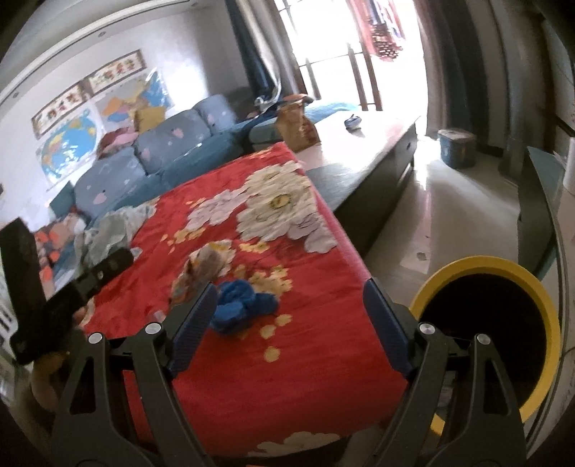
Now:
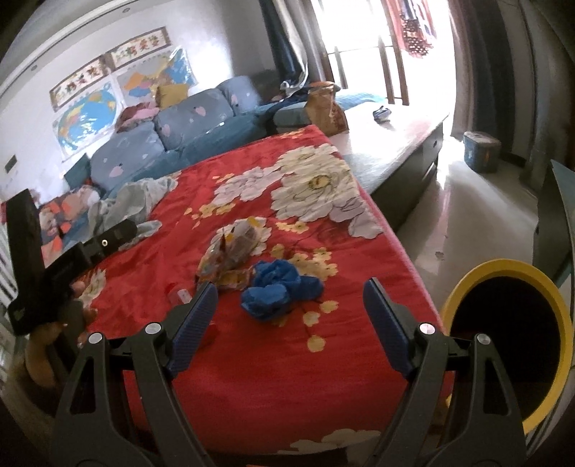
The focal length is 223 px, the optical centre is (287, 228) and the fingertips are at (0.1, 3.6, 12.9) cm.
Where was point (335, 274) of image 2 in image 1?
[290, 289]
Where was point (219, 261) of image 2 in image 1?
[187, 283]
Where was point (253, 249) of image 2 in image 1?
[219, 271]
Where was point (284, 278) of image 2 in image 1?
[242, 296]
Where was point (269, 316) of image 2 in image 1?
[230, 331]
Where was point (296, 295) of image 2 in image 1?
[252, 311]
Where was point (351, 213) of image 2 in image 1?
[307, 229]
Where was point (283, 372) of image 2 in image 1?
[245, 381]
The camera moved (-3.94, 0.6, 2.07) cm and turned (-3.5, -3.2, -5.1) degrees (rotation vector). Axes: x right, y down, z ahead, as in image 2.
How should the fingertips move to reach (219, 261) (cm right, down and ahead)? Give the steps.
Match in image 1: (187, 283)
Lens distortion: too large to triangulate
Depth ≈ 25.5 cm
Right of the camera ≈ -8.2 cm
Down from the camera ≈ 3.9 cm
From the fingertips = (right, down, depth) − fingertips = (-8.2, 3.9, 25.5) − (0.1, 3.6, 12.9) = (-8.3, 0.3, 12.6) cm
Would the fingertips close on that exact spot? no
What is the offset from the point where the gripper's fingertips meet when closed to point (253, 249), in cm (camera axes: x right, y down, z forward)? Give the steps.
Match in image 1: (219, 271)
Lens distortion: too large to triangulate
Depth ≈ 29.7 cm
Right of the camera = (x − centre x) × depth / focal length = (253 − 287) × 29.7 / 223 = -4.5 cm
Down from the camera = (y − centre y) × depth / focal length = (249 − 228) × 29.7 / 223 = 2.8 cm
From the fingertips = (right, down, depth) − fingertips = (-4.5, 2.8, 29.7) − (0.1, 3.6, 12.9) = (-4.6, -0.8, 16.8) cm
Would the fingertips close on that exact spot? no
